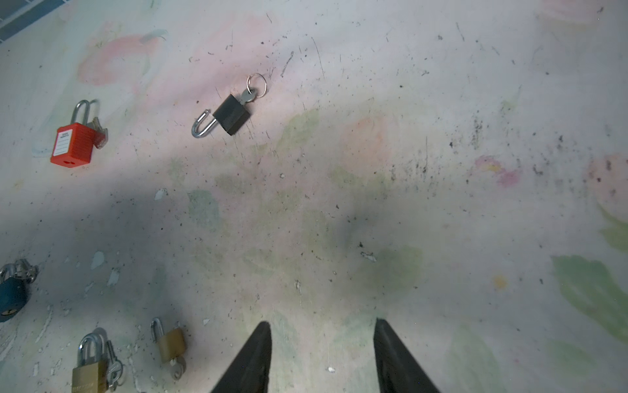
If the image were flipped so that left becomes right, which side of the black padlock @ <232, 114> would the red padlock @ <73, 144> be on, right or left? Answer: right
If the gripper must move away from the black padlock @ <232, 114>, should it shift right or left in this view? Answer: right
